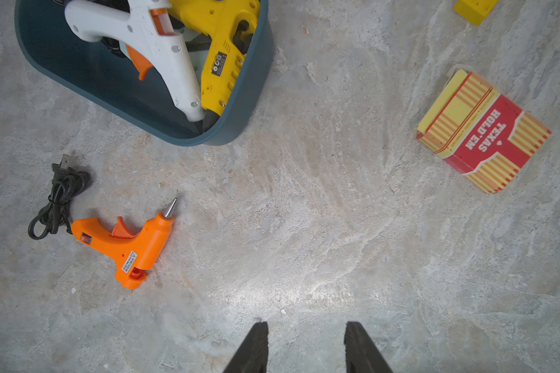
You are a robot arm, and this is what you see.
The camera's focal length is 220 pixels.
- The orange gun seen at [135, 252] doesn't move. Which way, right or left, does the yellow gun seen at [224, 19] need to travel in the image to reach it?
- Left
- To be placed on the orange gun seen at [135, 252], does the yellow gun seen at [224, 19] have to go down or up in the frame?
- Down
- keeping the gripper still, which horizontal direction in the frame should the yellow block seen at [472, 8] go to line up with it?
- Left
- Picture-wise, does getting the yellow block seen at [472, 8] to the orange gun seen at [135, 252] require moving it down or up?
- Down
